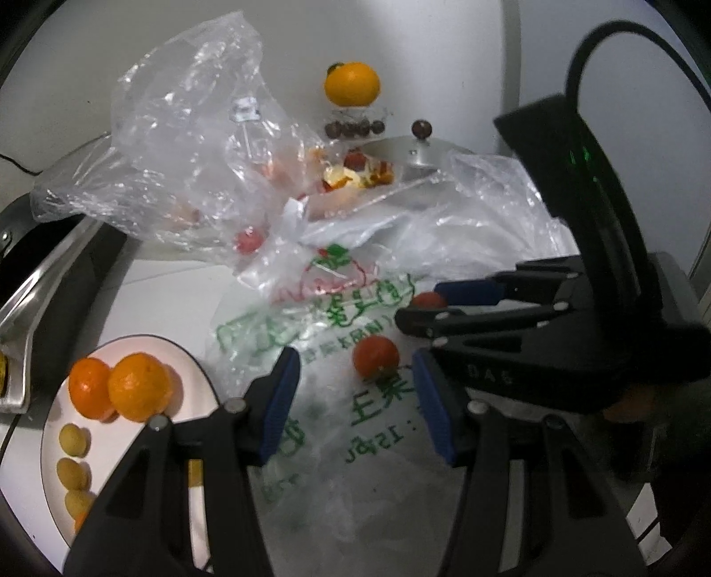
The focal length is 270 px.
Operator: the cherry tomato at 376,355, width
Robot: Somewhere near 1.1 inches.
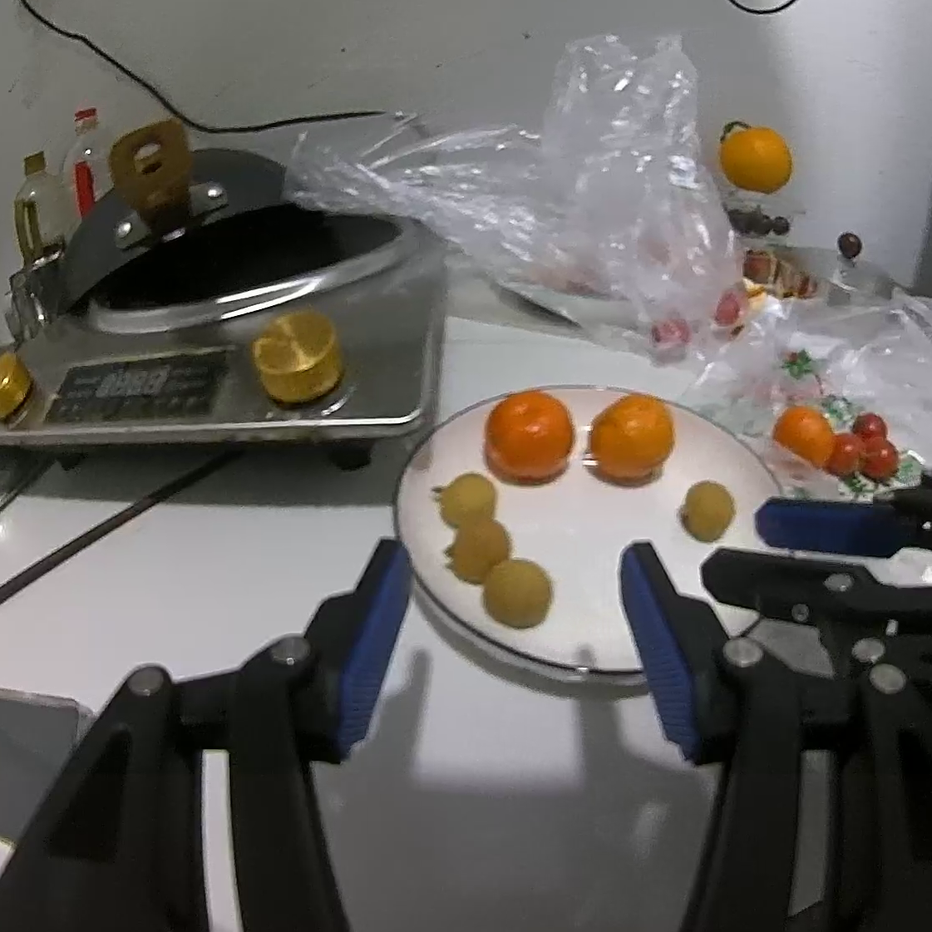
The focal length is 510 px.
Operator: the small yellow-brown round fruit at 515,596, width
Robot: Somewhere near 1.0 inches.
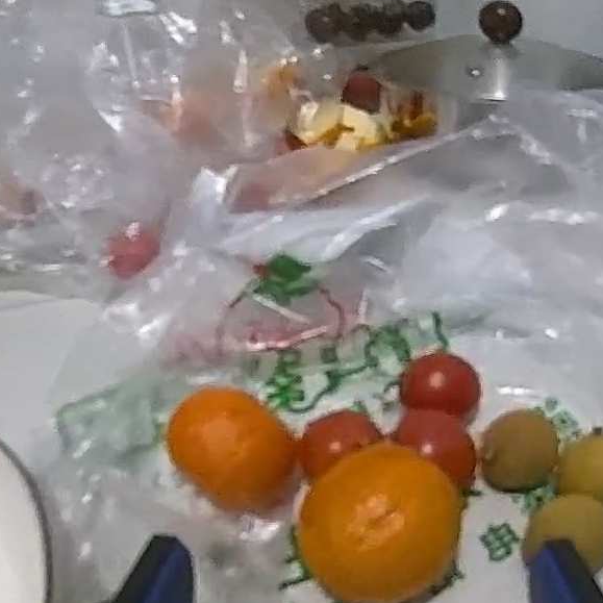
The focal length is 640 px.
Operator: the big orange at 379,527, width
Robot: Somewhere near 1.7 inches.
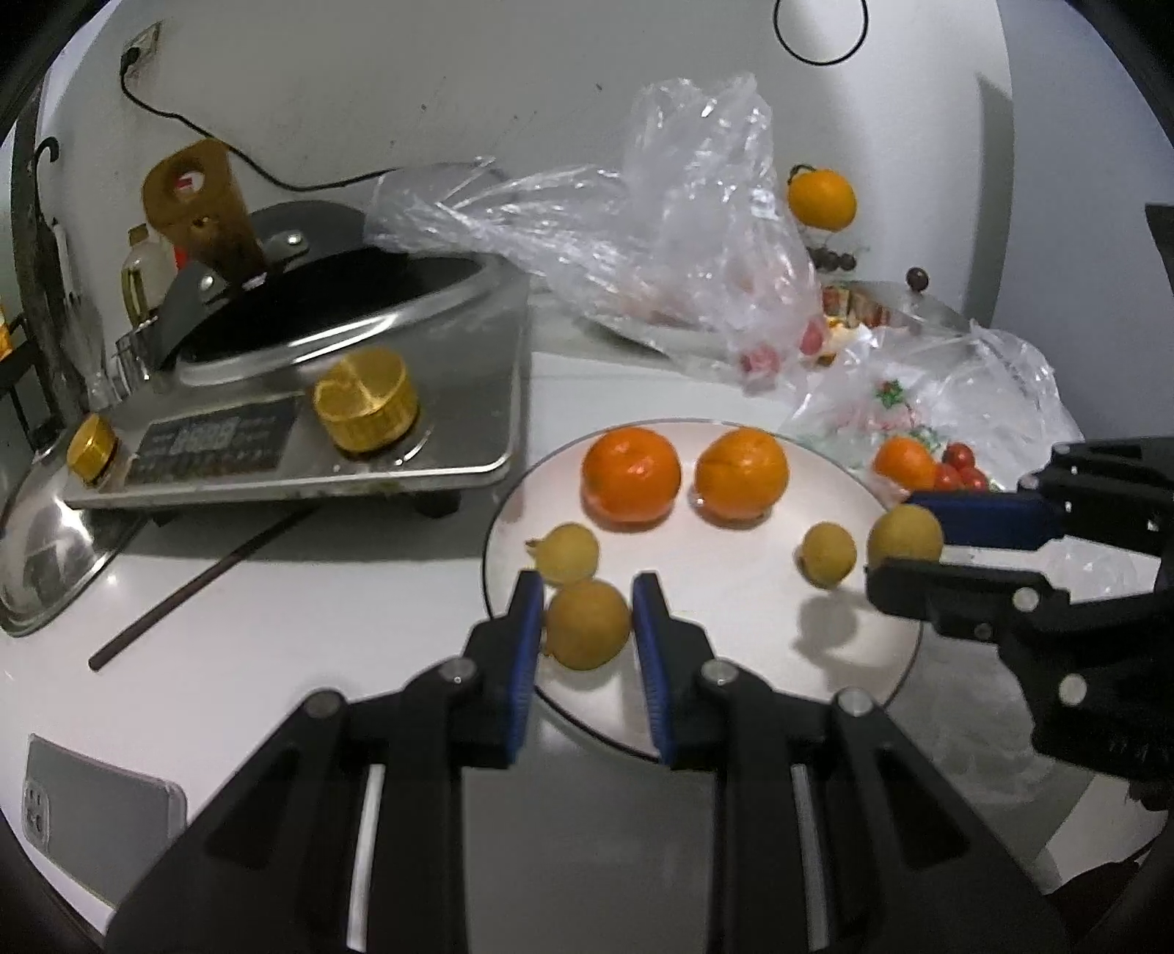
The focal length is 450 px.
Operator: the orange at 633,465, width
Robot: Somewhere near 1.7 inches.
